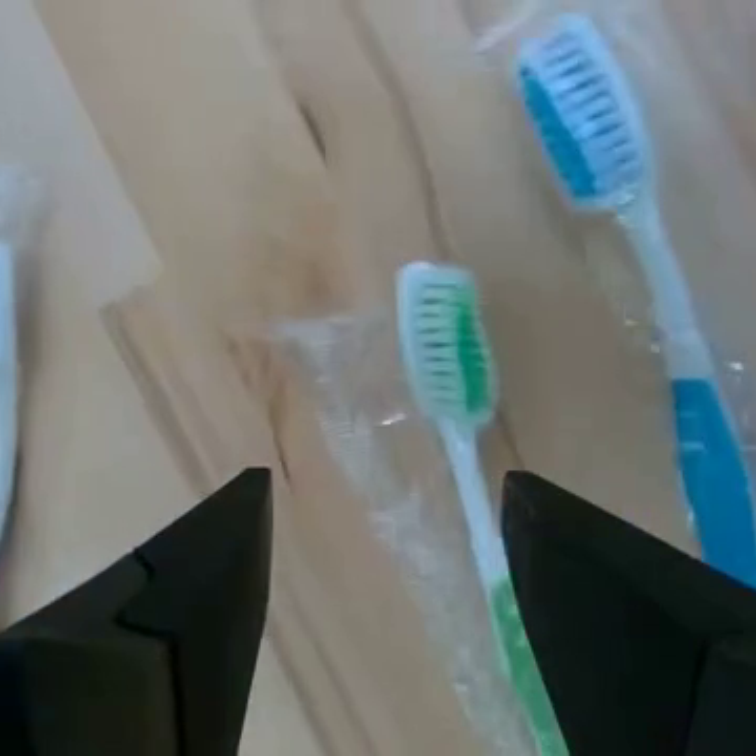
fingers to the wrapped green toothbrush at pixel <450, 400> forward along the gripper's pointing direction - 27 millimeters.
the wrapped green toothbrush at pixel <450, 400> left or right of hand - Right.
